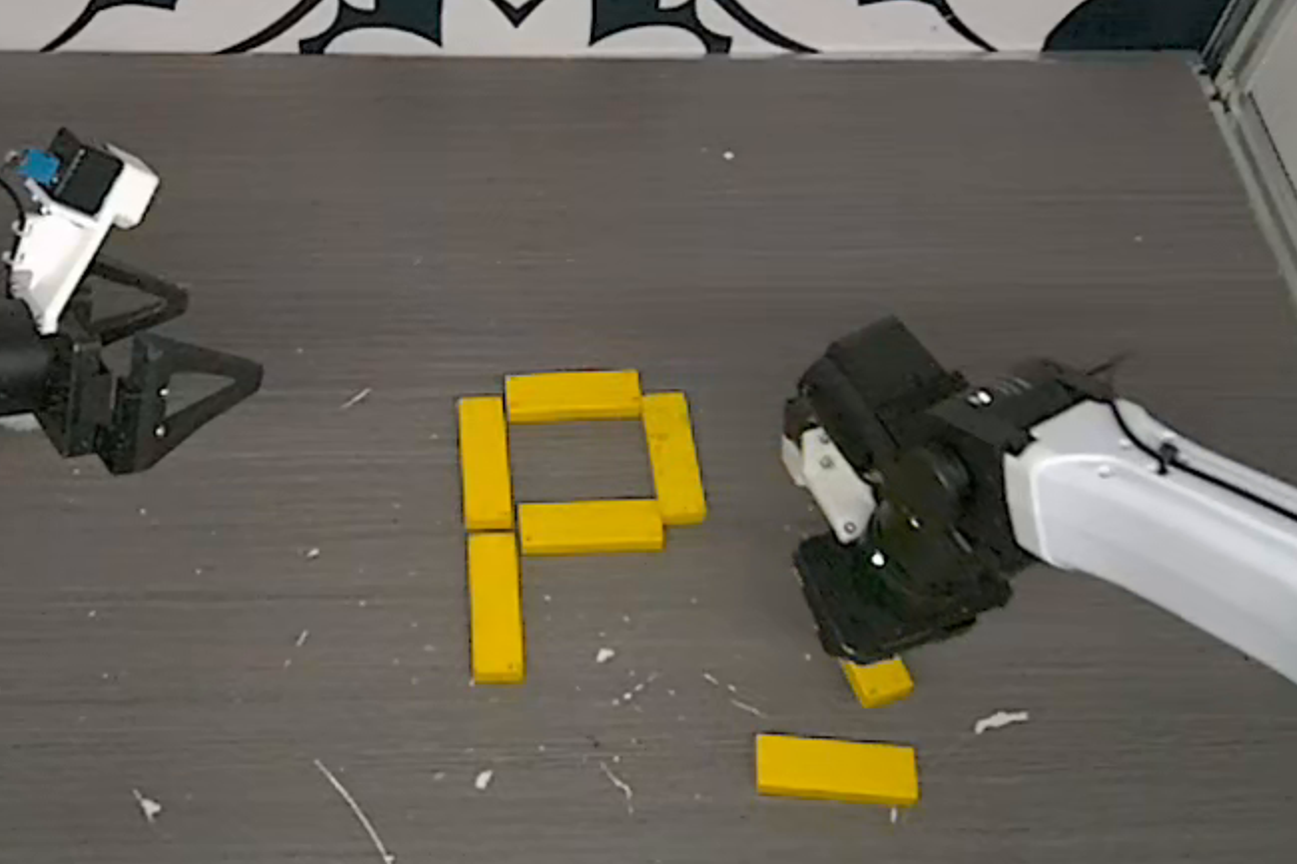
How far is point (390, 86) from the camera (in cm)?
123.6
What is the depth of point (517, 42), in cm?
125.7
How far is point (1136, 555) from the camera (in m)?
0.587
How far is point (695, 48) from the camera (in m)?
1.267
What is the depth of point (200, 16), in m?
1.228
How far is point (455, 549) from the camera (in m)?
0.957
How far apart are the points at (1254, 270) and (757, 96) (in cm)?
39.5
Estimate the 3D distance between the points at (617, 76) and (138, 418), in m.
0.645
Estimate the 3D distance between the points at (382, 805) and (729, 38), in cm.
68.6
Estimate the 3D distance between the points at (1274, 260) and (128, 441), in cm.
88.9
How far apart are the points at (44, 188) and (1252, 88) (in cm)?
103.0
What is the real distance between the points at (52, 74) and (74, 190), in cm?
58.2
